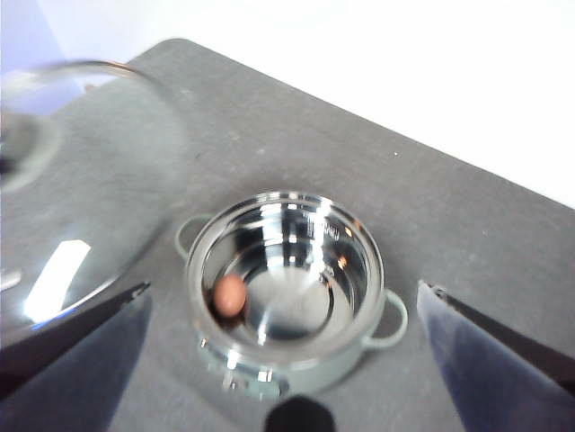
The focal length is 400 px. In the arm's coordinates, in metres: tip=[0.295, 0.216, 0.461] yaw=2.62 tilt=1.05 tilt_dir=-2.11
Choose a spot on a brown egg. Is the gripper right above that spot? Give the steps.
Brown egg: at (231, 293)
Where the gripper would land: below the image
Offset right in the image ≈ -0.067 m
Offset up in the image ≈ 0.179 m
Image right, in the arm's axes = (cos(yaw), sin(yaw)) = (cos(2.62), sin(2.62)) = (-0.867, 0.498)
Image up, in the arm's axes = (-sin(yaw), cos(yaw)) = (-0.498, -0.867)
Move = offset right · image right + offset up · image up = -0.067 · (-0.867, 0.498) + 0.179 · (-0.498, -0.867) = (-0.031, -0.189) m
Goal = tip + move = (0.295, 0.216) + (-0.031, -0.189) = (0.264, 0.027) m
Length of the move = √((-0.031)² + (-0.189)²) = 0.192 m
Lined up (within 0.02 m)? 0.192 ≥ 0.02, so no
